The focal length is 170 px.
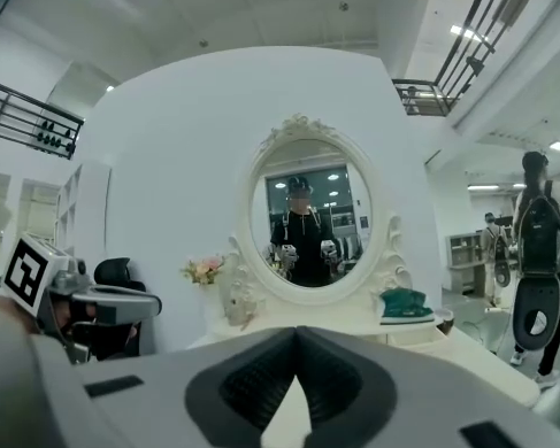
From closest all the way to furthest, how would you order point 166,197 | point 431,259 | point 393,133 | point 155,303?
point 155,303 < point 431,259 < point 393,133 < point 166,197

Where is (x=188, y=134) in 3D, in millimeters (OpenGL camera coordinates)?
(-497, 485, -842)

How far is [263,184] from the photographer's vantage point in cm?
70.1

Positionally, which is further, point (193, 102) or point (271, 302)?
point (193, 102)

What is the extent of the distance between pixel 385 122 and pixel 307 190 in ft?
1.433

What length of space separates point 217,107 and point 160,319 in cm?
117.0

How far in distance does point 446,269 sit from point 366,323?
3986 millimetres

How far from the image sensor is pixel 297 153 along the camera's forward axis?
67.8 centimetres

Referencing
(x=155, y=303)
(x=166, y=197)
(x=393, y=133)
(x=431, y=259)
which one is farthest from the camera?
(x=166, y=197)

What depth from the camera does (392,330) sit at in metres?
0.360

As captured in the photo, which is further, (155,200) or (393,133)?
(155,200)

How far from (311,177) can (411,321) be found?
58.9cm

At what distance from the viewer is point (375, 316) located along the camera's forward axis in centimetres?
44.9

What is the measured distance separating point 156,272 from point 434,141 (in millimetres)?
3663

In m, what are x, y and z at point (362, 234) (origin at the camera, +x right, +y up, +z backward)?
(0.295, -0.036, -0.578)

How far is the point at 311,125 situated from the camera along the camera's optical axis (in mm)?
619

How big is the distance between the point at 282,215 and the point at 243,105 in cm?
58.7

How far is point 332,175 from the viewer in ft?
2.094

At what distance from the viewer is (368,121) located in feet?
1.976

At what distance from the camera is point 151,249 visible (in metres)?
0.819

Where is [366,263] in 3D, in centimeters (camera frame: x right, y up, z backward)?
(28.1, -12.7, -51.4)

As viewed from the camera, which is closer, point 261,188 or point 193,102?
point 261,188

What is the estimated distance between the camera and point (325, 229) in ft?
2.050
